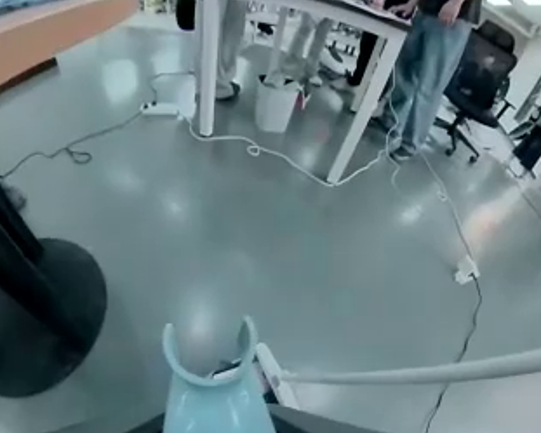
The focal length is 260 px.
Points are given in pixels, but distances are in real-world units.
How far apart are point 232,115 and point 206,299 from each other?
1.316 meters

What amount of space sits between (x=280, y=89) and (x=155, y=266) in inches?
47.25

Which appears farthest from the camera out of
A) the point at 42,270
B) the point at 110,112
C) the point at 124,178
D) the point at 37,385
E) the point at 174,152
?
the point at 110,112

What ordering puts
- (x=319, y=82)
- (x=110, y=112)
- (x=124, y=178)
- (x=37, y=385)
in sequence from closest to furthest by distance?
(x=37, y=385) < (x=124, y=178) < (x=110, y=112) < (x=319, y=82)

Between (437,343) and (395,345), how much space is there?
0.229m

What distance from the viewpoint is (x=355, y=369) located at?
788mm

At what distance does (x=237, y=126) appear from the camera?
1.653 meters

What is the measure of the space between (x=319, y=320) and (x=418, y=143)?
149.9cm

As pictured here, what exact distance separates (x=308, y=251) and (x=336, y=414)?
24.33 inches

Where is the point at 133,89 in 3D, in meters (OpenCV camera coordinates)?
(-0.978, -1.008, 1.804)

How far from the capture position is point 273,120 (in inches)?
64.31

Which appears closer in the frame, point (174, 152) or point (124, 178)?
point (124, 178)

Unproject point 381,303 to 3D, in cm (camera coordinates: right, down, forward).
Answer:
(45.3, 32.7, 100.3)

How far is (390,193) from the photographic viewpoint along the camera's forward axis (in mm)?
1546

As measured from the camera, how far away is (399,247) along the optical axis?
125.2 centimetres

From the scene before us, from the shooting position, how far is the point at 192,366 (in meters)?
0.663

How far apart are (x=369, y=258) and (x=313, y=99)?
1.590 m

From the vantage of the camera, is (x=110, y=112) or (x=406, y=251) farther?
(x=110, y=112)

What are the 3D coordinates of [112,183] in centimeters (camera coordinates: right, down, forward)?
(-71.3, -18.1, 109.5)

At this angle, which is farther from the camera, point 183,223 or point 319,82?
point 319,82

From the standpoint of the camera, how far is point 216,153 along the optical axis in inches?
54.94

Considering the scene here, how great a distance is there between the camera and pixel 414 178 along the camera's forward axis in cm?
177.2

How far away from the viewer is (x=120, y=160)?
121.4cm
